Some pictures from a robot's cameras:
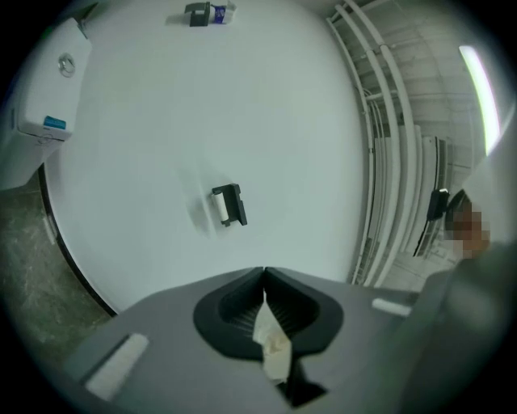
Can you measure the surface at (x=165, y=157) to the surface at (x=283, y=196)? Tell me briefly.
My estimate is 54.6 cm.
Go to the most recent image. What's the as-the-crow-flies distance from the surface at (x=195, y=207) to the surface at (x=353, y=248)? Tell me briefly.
Close to 154.3 cm.
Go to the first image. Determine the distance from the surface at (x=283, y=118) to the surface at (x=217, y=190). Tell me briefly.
I'd say 47.1 cm.
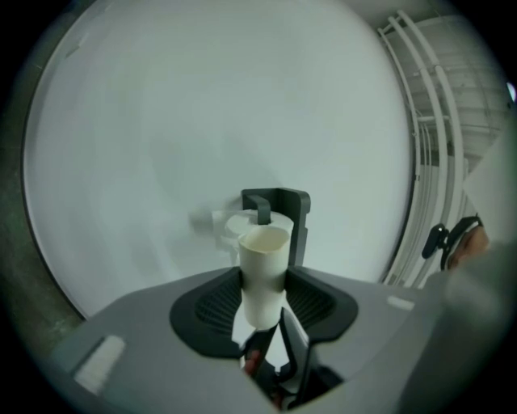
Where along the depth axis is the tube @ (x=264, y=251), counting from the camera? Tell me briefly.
The tube @ (x=264, y=251) sits about 9.5 cm away.
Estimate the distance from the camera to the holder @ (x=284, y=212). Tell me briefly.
Depth: 22.8 cm.
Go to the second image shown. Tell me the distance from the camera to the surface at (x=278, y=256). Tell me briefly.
That's 9.2 cm.
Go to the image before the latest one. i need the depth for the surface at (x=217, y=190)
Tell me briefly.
It's roughly 44.6 cm from the lens.
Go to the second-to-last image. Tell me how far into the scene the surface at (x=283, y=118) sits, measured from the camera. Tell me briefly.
Estimated at 51.7 cm.
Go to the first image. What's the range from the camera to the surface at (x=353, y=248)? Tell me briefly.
I'd estimate 113.0 cm.
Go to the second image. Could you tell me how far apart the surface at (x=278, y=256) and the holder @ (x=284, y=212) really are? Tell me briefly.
My estimate is 14.2 cm.
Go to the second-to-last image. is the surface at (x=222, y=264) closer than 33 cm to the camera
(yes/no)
no
